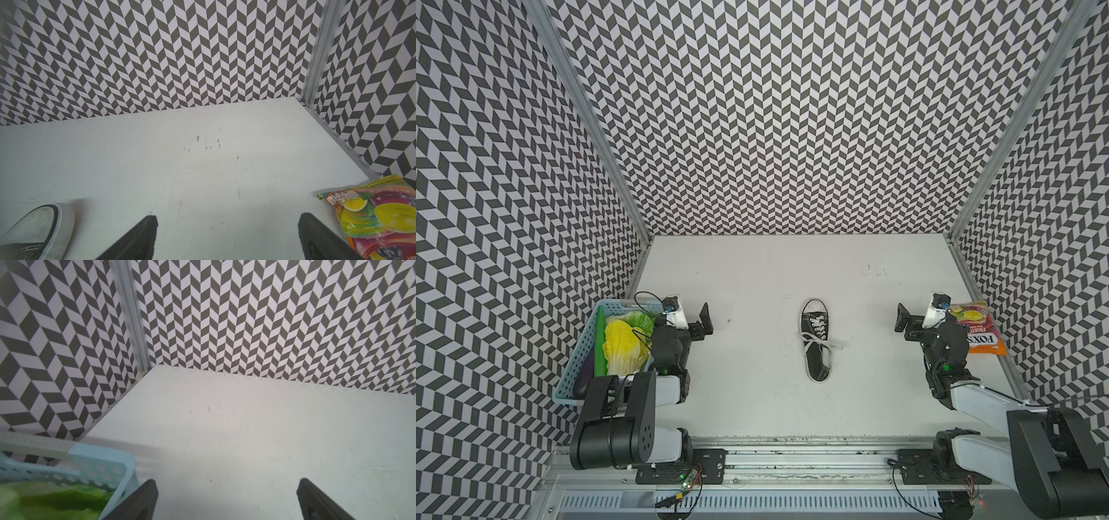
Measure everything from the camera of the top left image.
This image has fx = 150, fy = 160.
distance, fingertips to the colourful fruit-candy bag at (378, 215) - 20.1cm
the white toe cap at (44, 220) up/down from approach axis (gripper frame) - Down by 11.0cm
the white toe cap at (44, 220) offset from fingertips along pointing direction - 7.2cm
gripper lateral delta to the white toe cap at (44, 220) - Left by 24.9cm
